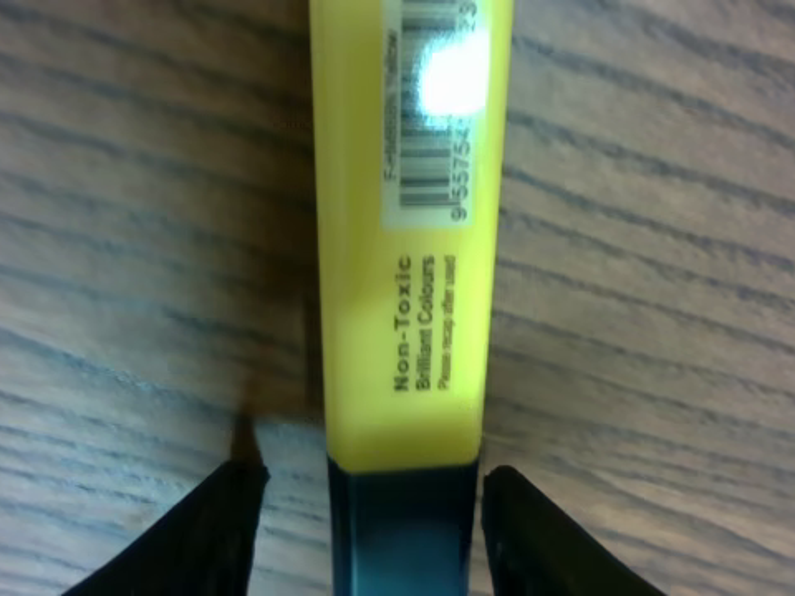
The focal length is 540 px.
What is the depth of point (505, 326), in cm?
9.4
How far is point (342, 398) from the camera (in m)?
0.074
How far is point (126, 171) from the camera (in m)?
0.078
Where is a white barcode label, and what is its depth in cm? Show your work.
Position in the image: (436, 40)
Edges: (385, 112), (481, 113)
Size in pixels = √((481 − 385)² + (113 − 112)²) = 96 px
Actual size ≈ 1.2 cm
Depth = focal length × actual size ÷ size in pixels = 540 × 1.2 ÷ 96 = 6.8 cm
